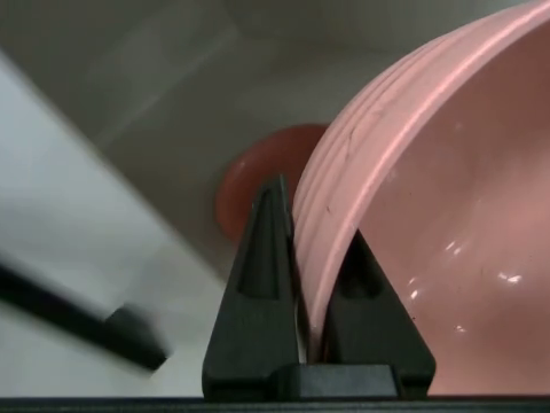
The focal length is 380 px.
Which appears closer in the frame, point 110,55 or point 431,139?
point 431,139

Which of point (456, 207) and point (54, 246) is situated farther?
point (456, 207)

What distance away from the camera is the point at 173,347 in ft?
0.53

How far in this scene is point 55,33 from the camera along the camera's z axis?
1.615 feet

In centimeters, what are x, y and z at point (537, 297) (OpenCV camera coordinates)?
(10.9, 3.8, 15.6)

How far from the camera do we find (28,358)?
11.5 centimetres

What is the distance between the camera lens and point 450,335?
0.16 m

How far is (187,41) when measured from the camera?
633mm

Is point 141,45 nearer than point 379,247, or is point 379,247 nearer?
point 379,247

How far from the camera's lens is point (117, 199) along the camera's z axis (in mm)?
125

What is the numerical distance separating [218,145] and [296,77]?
149 millimetres

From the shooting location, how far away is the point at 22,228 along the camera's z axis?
0.10 metres

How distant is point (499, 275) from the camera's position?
0.523ft

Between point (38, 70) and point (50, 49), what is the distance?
0.03 meters

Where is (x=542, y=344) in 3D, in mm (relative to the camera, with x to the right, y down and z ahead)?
(108, 56, 152)

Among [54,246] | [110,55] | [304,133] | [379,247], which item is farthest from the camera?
[110,55]

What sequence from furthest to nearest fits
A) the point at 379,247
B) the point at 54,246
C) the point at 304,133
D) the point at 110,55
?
1. the point at 110,55
2. the point at 304,133
3. the point at 379,247
4. the point at 54,246

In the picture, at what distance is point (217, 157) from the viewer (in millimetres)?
493

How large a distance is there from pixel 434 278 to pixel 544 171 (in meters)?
0.06

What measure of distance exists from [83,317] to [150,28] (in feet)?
1.88

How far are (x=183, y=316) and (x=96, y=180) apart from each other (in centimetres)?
7.1

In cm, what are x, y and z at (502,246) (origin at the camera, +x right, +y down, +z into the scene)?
(9.5, 1.7, 15.8)

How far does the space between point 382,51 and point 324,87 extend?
81 millimetres
